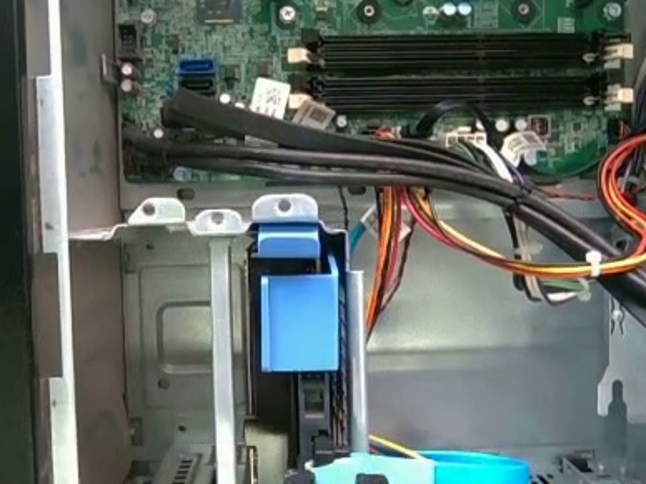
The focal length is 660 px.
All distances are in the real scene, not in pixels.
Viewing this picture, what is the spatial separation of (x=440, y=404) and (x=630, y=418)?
0.090 meters

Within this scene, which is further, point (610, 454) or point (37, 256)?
point (610, 454)

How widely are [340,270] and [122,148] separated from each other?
15.7 cm

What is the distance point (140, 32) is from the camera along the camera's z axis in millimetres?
301

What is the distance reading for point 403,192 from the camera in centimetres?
26.2

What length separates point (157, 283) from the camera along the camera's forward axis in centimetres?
32.8

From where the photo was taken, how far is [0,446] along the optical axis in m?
0.158

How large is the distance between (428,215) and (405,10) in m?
0.115

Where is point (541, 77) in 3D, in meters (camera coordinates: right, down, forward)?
(0.105, -0.079, 0.318)

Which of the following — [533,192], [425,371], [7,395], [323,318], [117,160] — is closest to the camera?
[7,395]

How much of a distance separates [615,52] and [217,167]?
19.3 cm

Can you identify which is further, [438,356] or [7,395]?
[438,356]

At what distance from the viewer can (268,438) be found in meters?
0.184

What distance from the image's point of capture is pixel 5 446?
0.158 meters

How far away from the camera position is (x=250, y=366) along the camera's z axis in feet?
0.597

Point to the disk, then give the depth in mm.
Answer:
[302,385], 184 mm

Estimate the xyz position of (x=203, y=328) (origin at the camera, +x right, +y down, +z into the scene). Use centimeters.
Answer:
(-6.0, 4.4, 33.1)

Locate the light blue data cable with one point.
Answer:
(447,469)

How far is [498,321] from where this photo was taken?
1.129 ft
